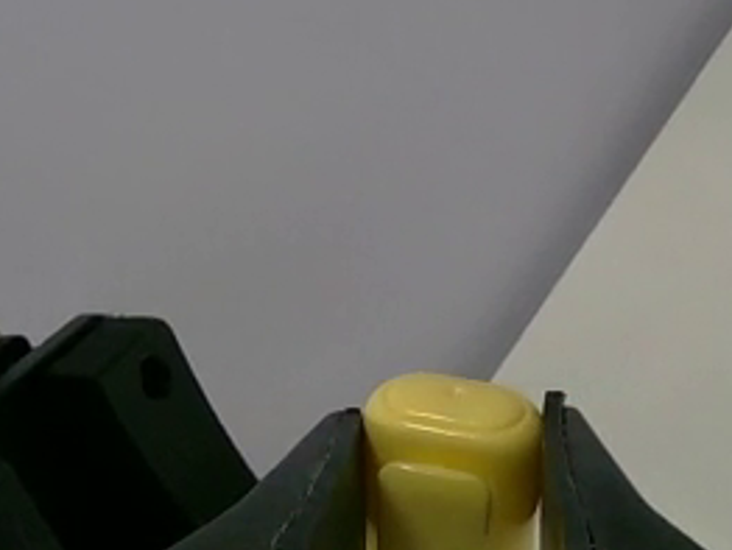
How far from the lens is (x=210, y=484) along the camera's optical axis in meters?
0.19

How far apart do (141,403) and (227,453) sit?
0.02 m

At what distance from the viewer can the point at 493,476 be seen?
0.14 metres

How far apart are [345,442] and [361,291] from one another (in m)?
0.50

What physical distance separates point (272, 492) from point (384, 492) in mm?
33

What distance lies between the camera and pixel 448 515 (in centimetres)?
14.4

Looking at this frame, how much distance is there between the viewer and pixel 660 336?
1.710 ft

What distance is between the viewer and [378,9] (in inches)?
23.10

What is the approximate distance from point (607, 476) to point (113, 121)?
49.0cm

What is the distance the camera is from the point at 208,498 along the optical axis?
0.615ft

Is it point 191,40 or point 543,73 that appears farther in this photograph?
point 543,73

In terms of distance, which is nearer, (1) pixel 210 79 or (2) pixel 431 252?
(1) pixel 210 79

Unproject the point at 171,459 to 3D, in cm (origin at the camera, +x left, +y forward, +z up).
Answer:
(3.1, 18.4, -3.0)

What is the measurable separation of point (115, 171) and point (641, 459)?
298mm

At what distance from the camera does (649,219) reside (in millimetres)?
581

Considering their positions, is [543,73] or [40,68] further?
[543,73]

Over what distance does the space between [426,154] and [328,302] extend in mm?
99

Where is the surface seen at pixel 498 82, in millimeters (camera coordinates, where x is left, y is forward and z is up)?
(-74, 613, 107)

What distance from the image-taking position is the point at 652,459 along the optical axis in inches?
18.89

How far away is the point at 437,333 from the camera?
0.65 meters

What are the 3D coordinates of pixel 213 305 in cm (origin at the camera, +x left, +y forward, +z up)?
(8.0, 60.9, -1.7)
